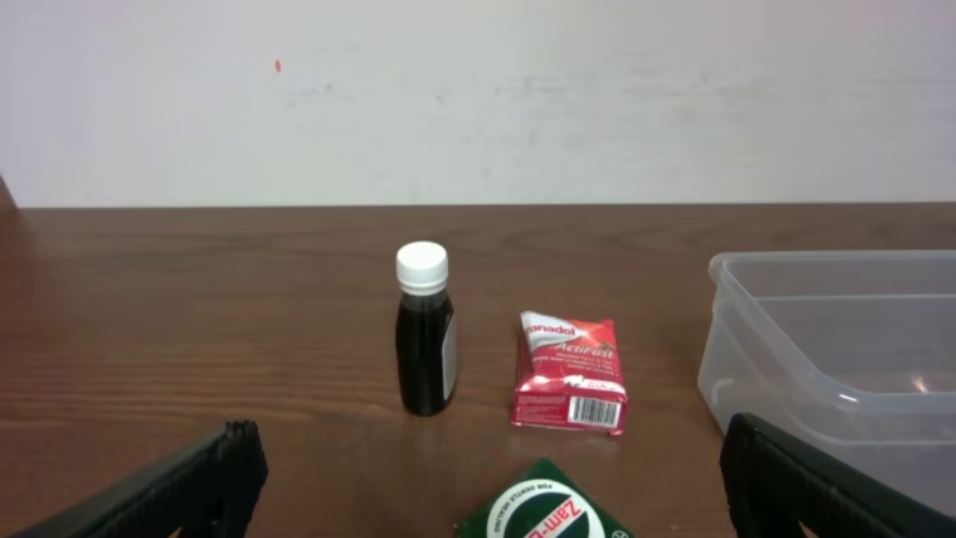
Q: What would the coordinates of the bottle be in the camera's reference frame (x right, y down, z forward), in cm?
A: (-3.3, 4.8, 29.3)
